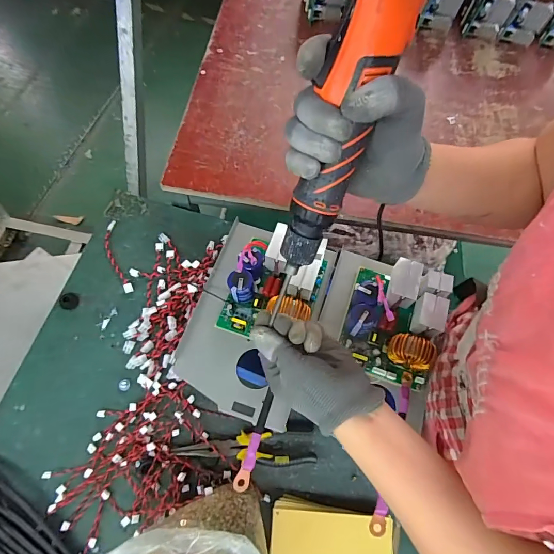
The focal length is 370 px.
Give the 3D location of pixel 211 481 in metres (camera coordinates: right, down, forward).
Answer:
(-0.091, 0.286, 0.507)

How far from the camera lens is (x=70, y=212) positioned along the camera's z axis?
4.938 ft

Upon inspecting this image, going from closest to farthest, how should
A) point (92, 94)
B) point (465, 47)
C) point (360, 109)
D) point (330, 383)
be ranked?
point (360, 109)
point (330, 383)
point (465, 47)
point (92, 94)

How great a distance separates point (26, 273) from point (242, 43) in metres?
0.99

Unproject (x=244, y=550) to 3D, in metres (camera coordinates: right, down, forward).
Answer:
(-0.034, 0.286, 0.379)

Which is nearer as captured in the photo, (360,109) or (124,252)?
(360,109)

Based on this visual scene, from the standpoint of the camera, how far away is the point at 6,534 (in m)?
0.46

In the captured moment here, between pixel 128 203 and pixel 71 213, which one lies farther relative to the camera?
pixel 71 213

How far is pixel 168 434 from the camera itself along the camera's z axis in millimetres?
518

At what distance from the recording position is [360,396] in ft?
1.01

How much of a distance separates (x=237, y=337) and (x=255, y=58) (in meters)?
0.60

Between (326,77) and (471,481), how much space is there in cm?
28.9

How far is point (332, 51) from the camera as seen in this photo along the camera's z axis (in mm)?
240

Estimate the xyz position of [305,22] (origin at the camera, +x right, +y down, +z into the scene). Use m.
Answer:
(0.065, -0.580, 0.842)

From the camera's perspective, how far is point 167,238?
656mm

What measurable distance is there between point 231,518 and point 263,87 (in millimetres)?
736

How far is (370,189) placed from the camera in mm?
301

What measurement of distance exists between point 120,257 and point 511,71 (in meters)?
0.91

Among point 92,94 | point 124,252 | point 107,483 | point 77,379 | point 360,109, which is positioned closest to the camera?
point 360,109

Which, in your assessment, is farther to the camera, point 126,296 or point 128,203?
point 128,203

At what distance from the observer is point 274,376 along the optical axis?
357mm

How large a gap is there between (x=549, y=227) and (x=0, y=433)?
2.249 ft

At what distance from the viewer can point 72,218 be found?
1.50 m
